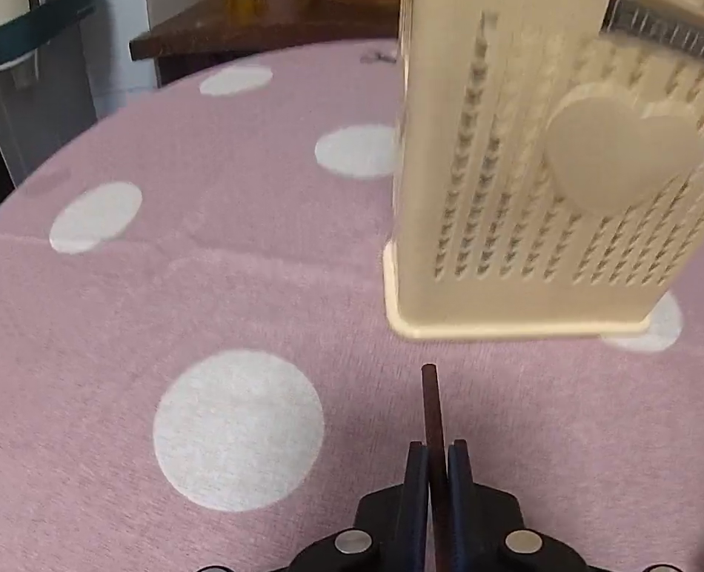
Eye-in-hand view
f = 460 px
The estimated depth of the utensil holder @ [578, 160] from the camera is 12.1 cm.
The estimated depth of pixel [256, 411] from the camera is 17.2 cm.
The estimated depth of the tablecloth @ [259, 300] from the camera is 21.0 cm.
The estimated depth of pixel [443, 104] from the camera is 11.3 cm.
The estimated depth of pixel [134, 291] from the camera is 21.7 cm.
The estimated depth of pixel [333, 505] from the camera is 14.6 cm.
